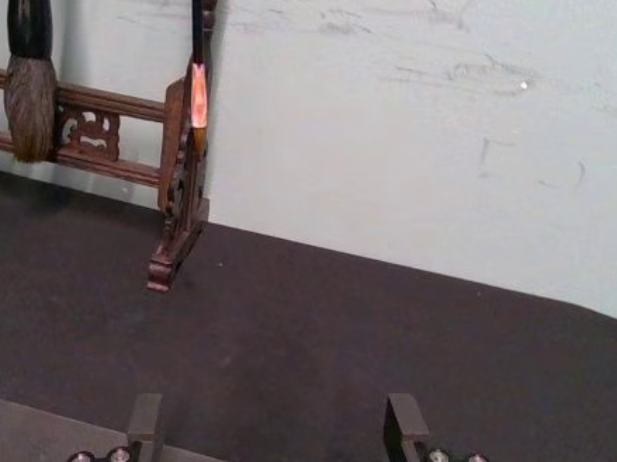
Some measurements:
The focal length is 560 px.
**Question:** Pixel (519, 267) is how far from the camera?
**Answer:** 41.2 centimetres

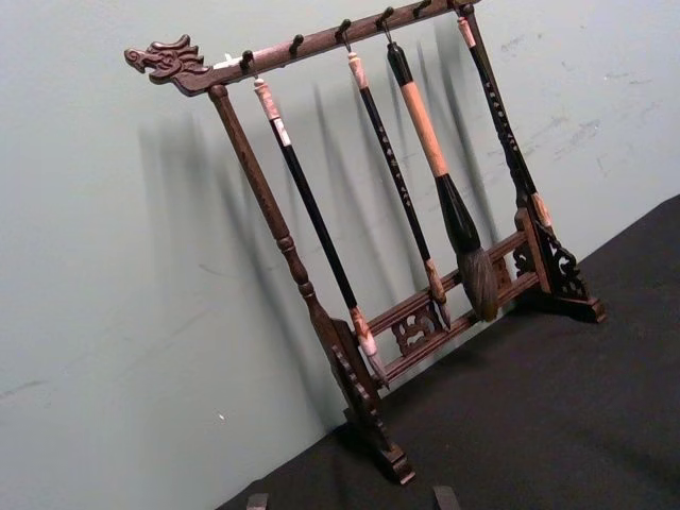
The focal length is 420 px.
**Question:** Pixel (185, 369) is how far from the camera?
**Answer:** 39.7 centimetres

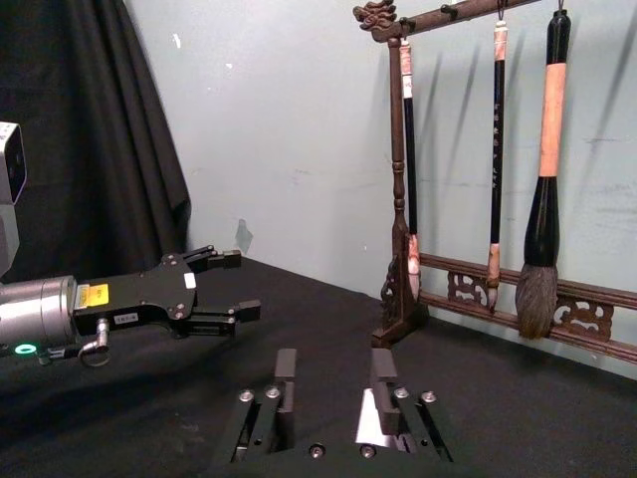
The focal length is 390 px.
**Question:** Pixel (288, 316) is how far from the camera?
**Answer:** 54.5 centimetres

